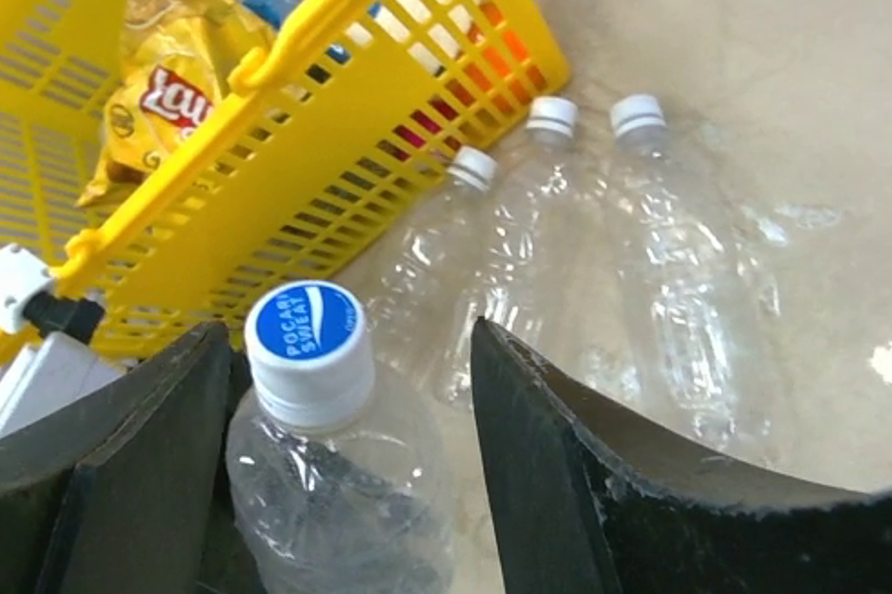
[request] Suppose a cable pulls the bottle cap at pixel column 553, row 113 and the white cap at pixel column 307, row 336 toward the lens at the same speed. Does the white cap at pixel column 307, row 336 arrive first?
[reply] Yes
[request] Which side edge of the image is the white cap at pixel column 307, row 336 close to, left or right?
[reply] Left
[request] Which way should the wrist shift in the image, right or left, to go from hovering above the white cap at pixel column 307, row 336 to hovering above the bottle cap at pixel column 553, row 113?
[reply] Right
